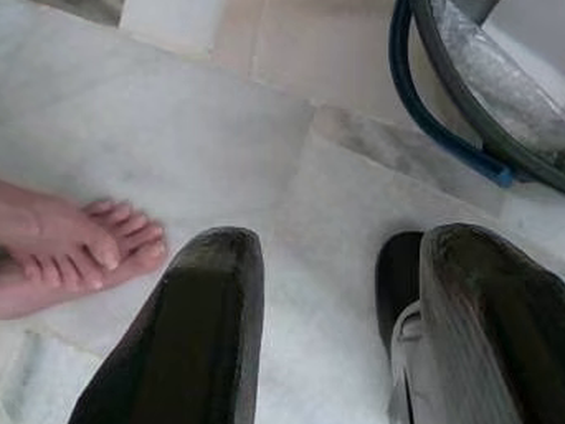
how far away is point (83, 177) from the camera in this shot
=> ~27.3 inches.
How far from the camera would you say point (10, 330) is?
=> ~27.6 inches.
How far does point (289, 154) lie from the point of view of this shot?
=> ~25.8 inches.
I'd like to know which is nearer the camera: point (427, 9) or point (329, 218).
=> Point (427, 9).
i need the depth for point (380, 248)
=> ~24.8 inches.
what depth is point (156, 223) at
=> ~26.5 inches.
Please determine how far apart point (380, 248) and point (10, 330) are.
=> ~15.4 inches.
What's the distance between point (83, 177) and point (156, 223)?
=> ~3.7 inches.
